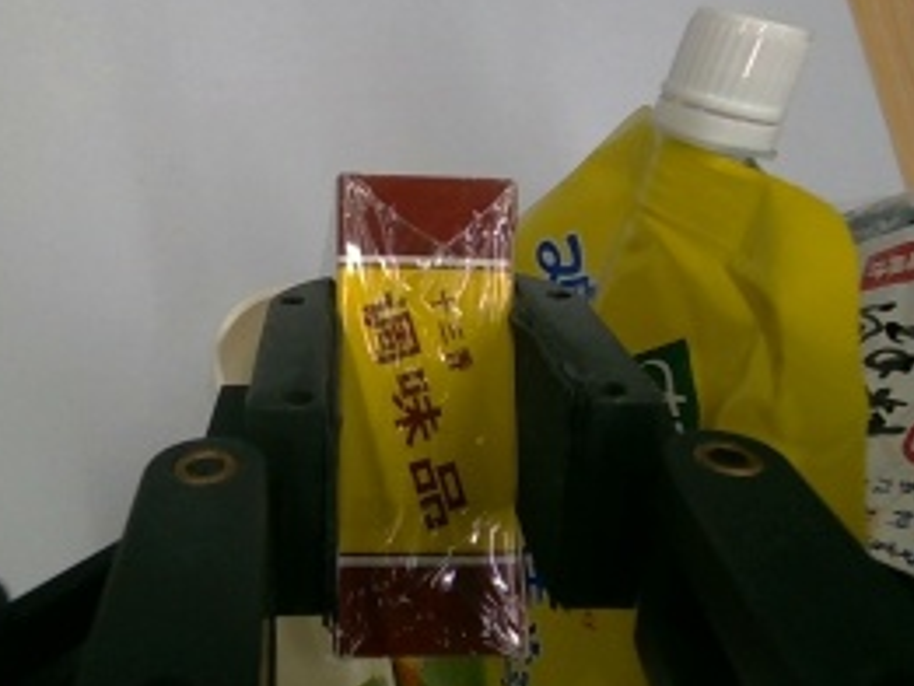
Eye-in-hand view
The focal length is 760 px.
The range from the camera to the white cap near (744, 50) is 12 cm.
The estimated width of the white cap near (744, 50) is 2 cm.
